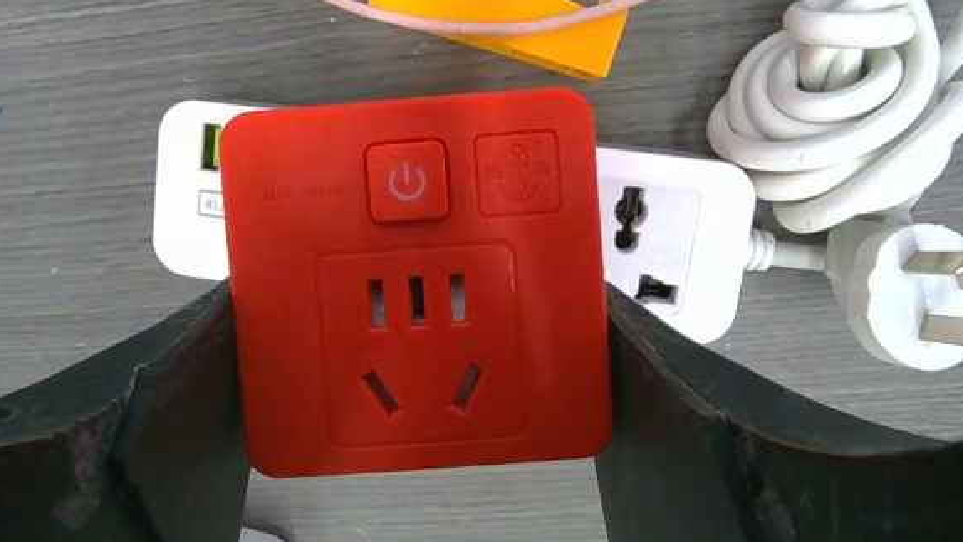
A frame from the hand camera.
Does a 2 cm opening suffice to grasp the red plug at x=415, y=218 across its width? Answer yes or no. No.
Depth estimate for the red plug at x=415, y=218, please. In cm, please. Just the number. 11.2
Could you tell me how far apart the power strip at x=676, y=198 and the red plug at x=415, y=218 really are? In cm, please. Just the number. 9.7
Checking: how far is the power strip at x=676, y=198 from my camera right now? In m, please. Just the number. 0.185
